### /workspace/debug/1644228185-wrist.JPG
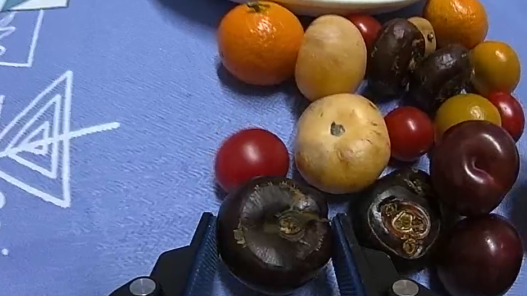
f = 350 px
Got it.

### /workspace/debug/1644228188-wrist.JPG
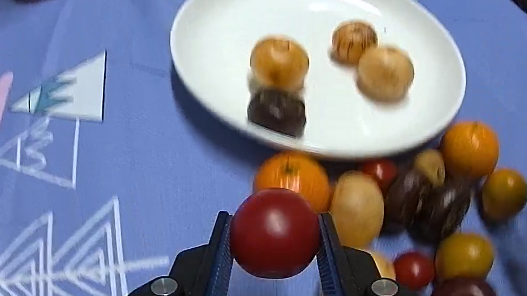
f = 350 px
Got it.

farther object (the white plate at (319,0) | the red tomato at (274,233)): The white plate.
